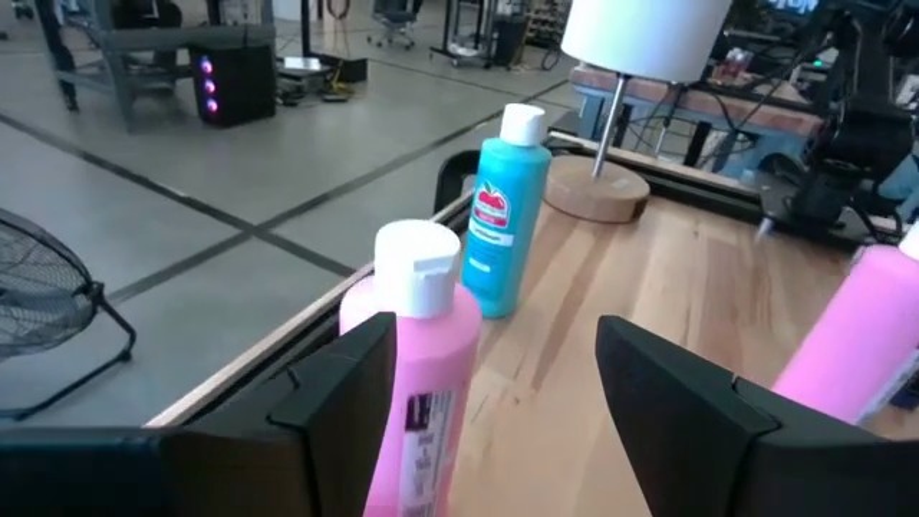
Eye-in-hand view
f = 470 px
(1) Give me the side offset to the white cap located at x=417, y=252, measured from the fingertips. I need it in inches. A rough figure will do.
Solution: left: 1 in
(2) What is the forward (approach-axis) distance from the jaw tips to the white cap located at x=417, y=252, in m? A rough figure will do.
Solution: roughly 0.04 m
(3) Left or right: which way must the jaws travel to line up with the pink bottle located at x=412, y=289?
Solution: left
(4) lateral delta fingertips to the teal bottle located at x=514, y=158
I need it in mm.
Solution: right: 24 mm
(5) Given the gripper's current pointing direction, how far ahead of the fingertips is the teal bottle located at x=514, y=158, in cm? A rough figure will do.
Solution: roughly 22 cm
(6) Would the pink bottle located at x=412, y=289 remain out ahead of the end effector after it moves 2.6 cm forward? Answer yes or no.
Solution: yes
